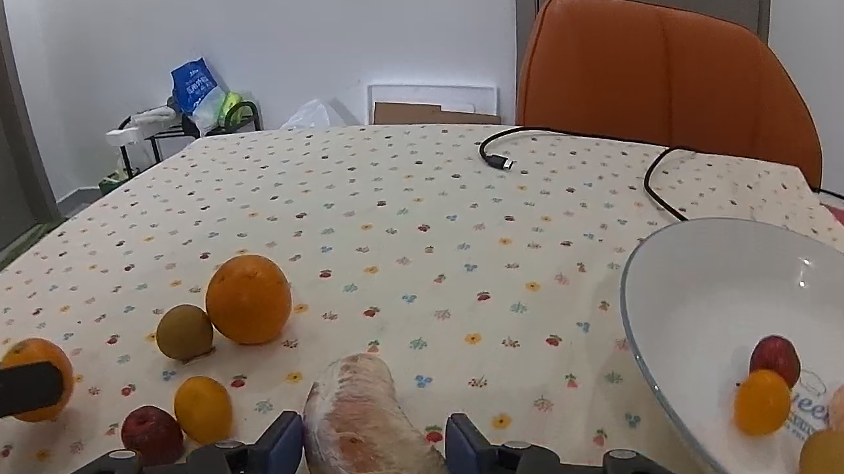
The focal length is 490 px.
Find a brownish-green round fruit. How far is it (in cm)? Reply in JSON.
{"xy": [185, 330], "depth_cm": 21.0}
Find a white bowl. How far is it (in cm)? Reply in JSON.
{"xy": [705, 289], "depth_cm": 19.9}
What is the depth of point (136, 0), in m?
1.59
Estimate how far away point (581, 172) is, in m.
0.36
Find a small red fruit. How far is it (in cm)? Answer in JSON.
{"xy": [773, 354], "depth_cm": 14.8}
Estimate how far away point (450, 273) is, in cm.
25.8
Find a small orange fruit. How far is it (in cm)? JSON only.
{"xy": [247, 295], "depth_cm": 20.7}
